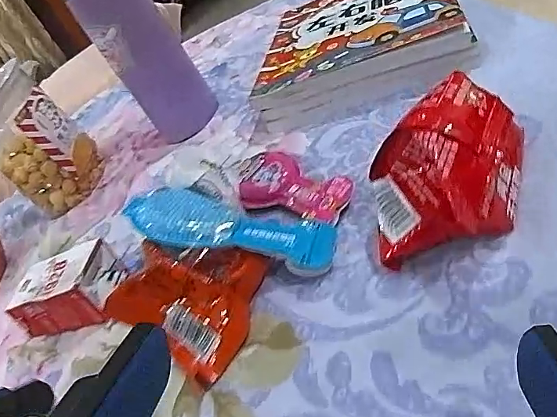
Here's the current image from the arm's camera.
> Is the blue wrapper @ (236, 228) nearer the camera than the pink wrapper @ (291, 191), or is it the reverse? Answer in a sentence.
Of the blue wrapper @ (236, 228) and the pink wrapper @ (291, 191), the shallower in depth is the blue wrapper.
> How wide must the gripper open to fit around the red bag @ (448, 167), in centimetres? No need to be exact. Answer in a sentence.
The estimated width of the red bag @ (448, 167) is 7 cm.
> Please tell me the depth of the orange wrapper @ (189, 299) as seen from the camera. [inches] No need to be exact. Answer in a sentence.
The range from the camera to the orange wrapper @ (189, 299) is 8 in.
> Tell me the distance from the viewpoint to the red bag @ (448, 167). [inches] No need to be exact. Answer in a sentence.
Relative to the camera, the red bag @ (448, 167) sits at a depth of 7 in.
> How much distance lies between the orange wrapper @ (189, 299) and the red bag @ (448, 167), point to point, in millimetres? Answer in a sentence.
The segment joining the orange wrapper @ (189, 299) and the red bag @ (448, 167) has a length of 127 mm.
